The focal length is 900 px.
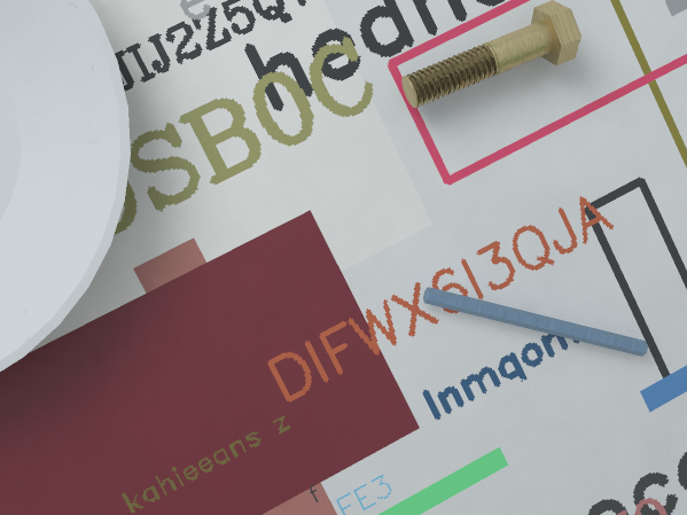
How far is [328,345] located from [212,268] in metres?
0.048

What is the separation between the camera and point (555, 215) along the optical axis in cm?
32.7

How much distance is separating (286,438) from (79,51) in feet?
0.478

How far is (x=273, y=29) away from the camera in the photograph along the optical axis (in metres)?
0.309

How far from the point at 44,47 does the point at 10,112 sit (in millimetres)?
25

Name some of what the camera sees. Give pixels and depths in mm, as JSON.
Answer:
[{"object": "bolt", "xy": [499, 55], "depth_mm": 306}]

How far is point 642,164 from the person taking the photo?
13.07 inches

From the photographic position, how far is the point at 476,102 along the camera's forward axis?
0.321m

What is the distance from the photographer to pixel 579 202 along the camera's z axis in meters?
0.329

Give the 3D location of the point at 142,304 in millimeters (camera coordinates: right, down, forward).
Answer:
(-68, 16, 306)

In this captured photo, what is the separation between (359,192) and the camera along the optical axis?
31.6 centimetres

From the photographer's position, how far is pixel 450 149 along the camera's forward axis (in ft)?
1.051

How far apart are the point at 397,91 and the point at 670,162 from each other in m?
0.105

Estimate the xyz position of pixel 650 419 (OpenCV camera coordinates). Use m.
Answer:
(0.114, 0.060, 0.336)

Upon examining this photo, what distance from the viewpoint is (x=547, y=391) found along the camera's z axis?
329 millimetres
